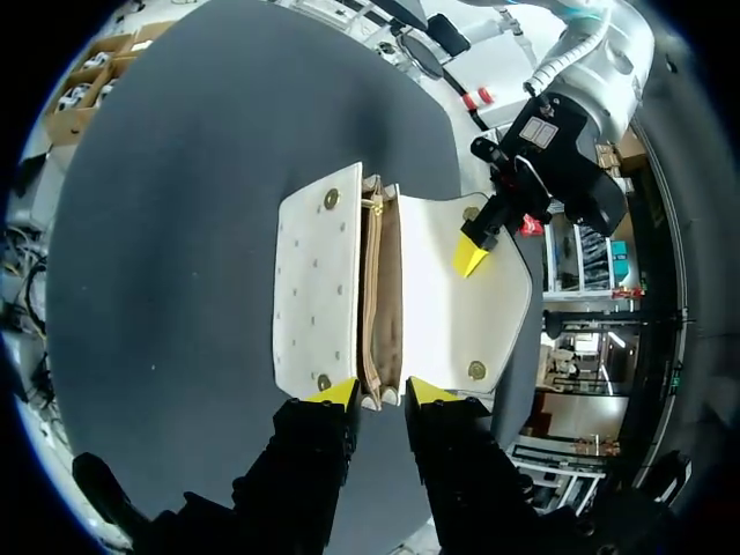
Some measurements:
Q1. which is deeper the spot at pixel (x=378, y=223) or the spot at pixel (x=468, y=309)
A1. spot at pixel (x=468, y=309)

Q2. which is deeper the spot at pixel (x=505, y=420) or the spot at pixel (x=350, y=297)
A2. spot at pixel (x=505, y=420)

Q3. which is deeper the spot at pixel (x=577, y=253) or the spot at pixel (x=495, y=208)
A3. spot at pixel (x=577, y=253)

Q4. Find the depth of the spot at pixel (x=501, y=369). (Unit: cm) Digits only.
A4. 18.6

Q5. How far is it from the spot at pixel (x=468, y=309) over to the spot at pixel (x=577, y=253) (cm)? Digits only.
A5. 266.0

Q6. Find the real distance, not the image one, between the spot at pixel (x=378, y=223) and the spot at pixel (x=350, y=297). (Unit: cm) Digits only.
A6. 6.3

